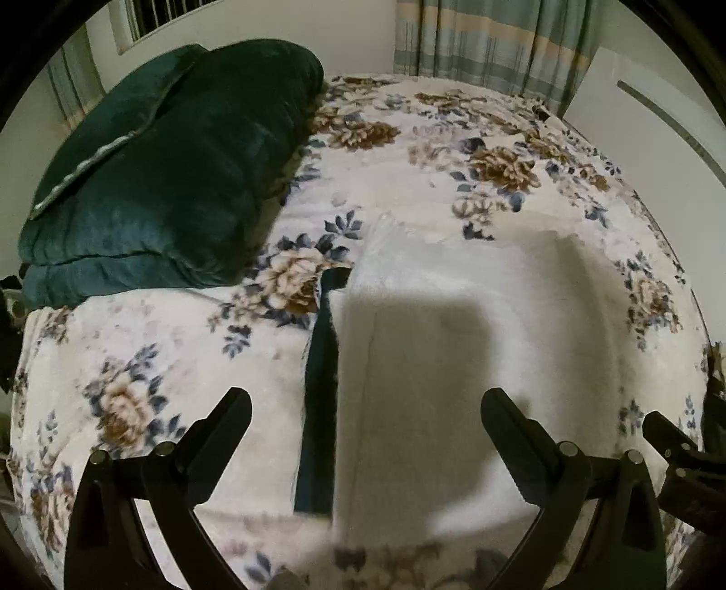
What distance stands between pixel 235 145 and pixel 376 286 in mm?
265

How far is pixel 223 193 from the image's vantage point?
0.26 metres

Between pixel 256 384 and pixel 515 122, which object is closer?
pixel 256 384

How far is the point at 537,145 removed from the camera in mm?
484

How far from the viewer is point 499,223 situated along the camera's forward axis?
0.36 metres

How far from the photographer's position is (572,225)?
36.2cm

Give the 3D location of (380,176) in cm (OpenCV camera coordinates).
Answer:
(2.2, -20.4, 39.9)

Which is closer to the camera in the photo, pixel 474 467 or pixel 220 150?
pixel 474 467

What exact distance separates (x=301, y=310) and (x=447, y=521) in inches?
9.60

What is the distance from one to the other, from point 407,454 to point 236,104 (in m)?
0.45

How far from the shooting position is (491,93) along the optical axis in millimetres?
670

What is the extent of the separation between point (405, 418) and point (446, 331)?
0.198 ft

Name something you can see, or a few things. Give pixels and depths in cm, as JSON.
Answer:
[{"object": "folded white knit garment", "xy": [458, 344], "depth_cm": 16.9}, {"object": "dark cloth strip", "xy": [320, 400], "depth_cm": 20.6}, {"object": "flowered bedspread", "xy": [150, 344], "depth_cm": 27.2}, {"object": "dark green pillow", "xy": [167, 167], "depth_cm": 23.6}]

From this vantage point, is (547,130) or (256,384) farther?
(547,130)

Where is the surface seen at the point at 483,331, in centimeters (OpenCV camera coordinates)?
(7.9, 1.6, 17.6)

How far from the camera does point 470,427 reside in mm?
149

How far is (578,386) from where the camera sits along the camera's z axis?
16.0cm

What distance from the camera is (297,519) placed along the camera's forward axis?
0.20 m
